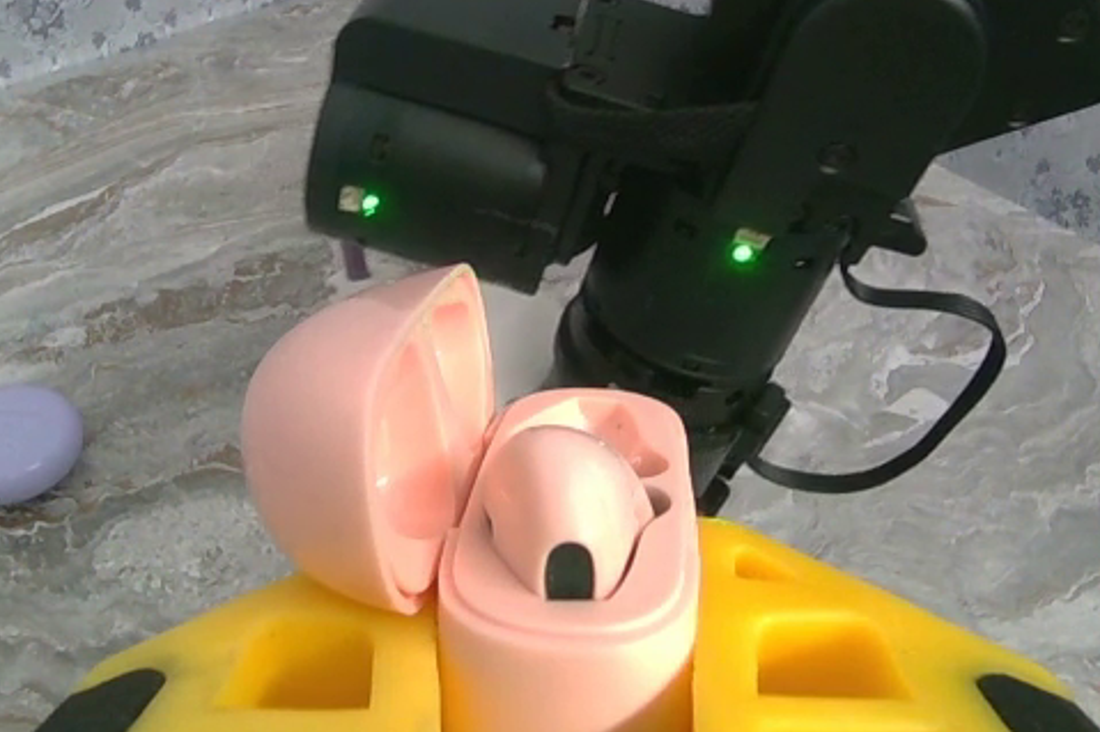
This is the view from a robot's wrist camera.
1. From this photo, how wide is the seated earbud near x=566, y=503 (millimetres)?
My estimate is 13 millimetres.
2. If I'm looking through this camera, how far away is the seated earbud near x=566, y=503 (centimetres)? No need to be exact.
7 centimetres or so.
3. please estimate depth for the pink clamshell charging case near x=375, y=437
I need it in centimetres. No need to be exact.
About 6 centimetres from the camera.
